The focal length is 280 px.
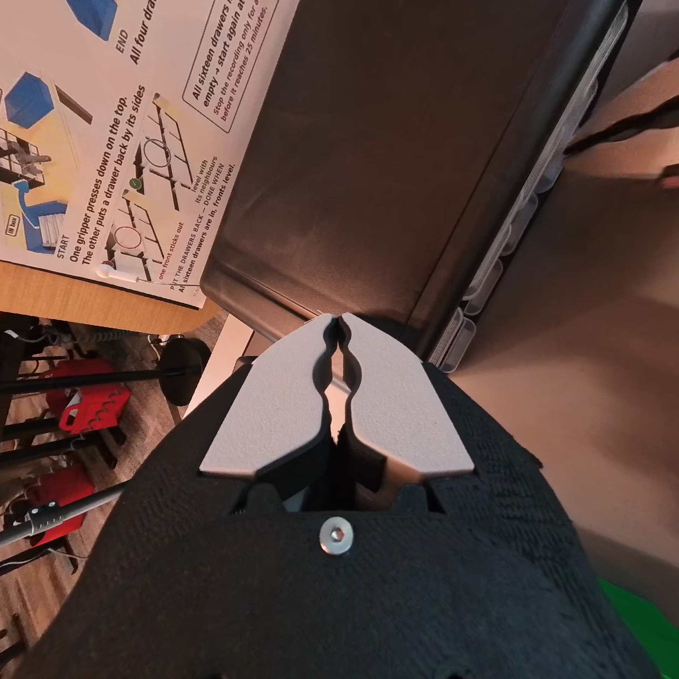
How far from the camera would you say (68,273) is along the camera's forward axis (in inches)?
7.97

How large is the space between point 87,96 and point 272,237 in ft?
0.444

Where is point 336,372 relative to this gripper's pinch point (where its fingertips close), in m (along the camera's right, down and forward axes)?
(-0.001, 0.027, 0.004)

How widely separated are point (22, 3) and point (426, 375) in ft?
0.847

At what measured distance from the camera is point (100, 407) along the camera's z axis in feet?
5.785

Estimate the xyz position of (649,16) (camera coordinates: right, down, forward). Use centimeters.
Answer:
(27.9, -29.0, 25.6)

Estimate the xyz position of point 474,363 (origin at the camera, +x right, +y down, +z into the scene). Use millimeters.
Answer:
(148, 26, 312)

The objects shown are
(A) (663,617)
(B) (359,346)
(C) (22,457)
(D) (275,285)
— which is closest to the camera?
(B) (359,346)

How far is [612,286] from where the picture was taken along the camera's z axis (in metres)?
0.261

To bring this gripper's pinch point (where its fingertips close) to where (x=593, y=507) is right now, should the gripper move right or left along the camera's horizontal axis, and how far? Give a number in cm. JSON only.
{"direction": "right", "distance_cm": 23.4}

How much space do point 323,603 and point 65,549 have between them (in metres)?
3.505

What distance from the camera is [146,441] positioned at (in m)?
1.799

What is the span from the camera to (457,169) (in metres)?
0.125

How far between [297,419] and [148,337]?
210.2cm

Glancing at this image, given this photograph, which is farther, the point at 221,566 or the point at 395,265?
the point at 395,265

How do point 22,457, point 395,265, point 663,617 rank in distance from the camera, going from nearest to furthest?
point 395,265
point 663,617
point 22,457

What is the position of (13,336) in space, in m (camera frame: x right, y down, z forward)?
(-1.299, -0.012, 1.135)

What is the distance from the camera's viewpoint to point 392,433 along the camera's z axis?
0.236 ft

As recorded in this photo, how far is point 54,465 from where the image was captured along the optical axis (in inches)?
83.91

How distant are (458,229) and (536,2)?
9.1 cm

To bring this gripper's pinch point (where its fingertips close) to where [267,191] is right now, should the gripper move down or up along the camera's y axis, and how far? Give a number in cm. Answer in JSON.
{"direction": "up", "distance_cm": 8.0}

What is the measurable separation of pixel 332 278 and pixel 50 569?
3.828 metres

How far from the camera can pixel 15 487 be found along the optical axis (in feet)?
5.912

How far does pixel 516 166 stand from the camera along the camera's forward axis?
116mm

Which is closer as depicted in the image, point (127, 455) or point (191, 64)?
point (191, 64)

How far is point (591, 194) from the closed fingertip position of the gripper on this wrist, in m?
0.300

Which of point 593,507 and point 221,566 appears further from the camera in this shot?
point 593,507
